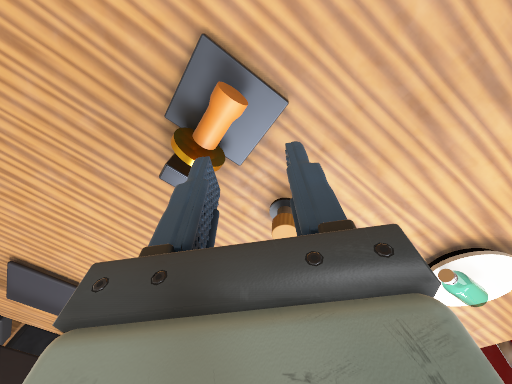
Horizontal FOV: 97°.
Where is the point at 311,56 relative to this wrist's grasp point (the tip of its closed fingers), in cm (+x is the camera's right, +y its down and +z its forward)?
(7.0, -14.6, 12.1)

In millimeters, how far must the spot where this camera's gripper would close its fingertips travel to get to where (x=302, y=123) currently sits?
199

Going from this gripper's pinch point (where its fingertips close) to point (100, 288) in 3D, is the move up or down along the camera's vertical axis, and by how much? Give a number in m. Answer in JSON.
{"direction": "down", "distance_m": 0.043}

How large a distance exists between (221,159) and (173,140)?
0.067 m

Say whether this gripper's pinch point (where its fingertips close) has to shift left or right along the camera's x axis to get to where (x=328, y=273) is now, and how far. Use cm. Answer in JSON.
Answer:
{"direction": "right", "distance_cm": 2.1}

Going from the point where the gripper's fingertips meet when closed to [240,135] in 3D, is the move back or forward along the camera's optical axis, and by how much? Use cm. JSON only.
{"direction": "forward", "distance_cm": 17.4}

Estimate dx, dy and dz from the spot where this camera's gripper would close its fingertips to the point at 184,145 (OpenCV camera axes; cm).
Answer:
(-8.7, -4.3, 13.7)

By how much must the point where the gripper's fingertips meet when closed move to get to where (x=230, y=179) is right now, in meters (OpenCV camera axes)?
(-0.040, -0.005, 0.234)

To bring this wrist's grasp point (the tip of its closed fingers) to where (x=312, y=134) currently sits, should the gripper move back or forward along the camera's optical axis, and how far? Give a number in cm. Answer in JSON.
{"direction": "forward", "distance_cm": 17.7}

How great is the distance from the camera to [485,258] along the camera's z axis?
1.328ft

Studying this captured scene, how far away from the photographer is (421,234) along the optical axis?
16.52 inches

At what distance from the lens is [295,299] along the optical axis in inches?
2.07

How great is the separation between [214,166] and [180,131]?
0.219 feet

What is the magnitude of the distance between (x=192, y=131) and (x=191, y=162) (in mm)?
64

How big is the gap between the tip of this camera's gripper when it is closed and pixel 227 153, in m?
0.201

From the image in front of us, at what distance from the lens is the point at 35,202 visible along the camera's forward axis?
0.459 metres

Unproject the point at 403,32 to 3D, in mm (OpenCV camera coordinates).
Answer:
(163, -177, 253)

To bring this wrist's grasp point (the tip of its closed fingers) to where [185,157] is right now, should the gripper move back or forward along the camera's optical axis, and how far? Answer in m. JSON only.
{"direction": "forward", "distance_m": 0.128}

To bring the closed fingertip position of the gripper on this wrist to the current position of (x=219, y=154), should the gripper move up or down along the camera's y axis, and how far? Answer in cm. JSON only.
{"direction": "up", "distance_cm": 3.7}

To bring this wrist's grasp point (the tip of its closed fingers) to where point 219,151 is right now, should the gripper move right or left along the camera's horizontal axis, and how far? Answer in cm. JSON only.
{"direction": "left", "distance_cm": 4.9}
